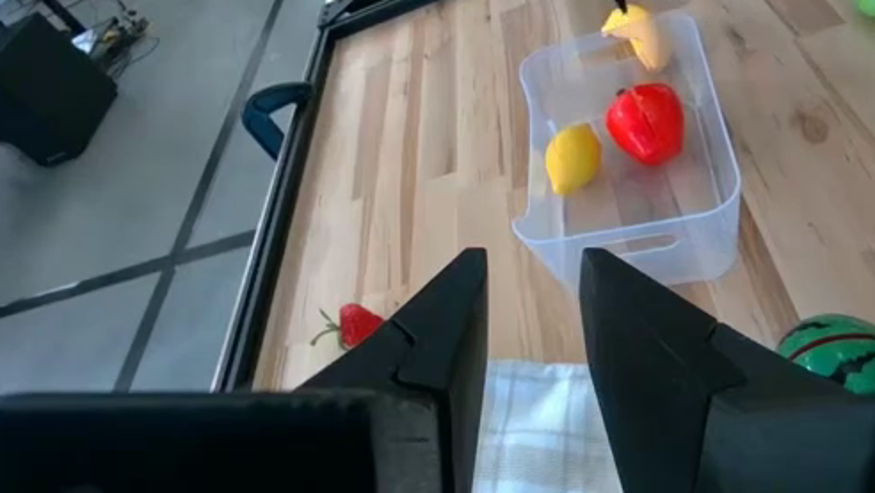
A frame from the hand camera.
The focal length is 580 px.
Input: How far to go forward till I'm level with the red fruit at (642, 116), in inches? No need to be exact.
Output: approximately 13 inches
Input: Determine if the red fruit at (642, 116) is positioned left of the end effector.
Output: no
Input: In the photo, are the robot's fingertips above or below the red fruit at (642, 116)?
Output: below
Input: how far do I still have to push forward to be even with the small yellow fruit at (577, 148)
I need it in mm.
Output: approximately 353 millimetres
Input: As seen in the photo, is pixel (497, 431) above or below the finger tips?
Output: below
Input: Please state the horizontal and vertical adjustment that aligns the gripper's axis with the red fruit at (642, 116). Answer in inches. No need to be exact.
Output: 4 inches to the right, 2 inches down
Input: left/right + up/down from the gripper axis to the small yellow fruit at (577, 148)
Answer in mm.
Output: 58 millimetres to the right, 82 millimetres down
